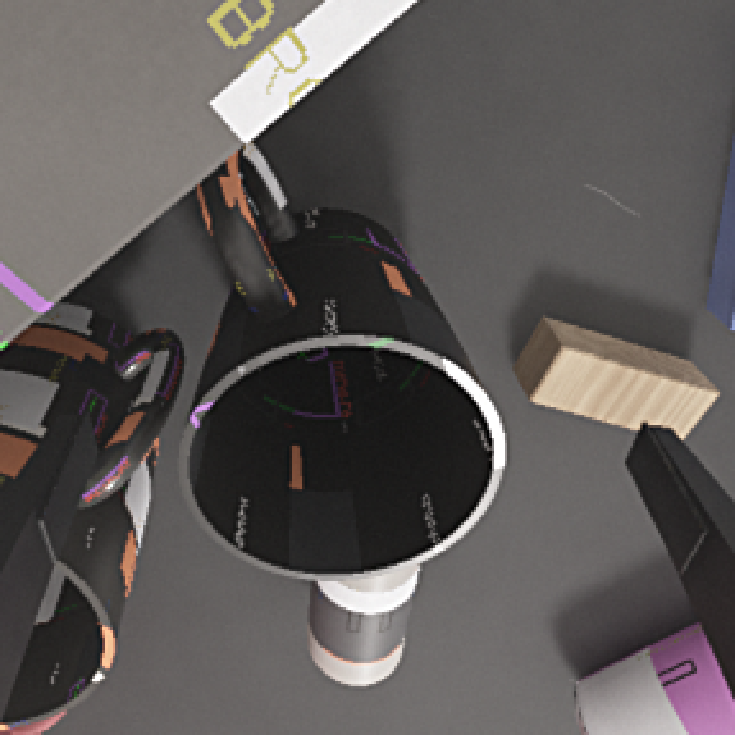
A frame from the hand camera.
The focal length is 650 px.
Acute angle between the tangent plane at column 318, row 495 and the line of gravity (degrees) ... 4
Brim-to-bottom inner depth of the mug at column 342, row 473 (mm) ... 92
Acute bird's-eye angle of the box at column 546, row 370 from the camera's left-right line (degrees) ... 22
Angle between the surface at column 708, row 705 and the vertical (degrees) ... 18
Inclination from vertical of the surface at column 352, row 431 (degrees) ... 5
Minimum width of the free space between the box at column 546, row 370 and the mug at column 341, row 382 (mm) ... 49
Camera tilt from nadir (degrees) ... 35
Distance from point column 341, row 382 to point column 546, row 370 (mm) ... 75
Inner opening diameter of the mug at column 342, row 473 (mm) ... 75
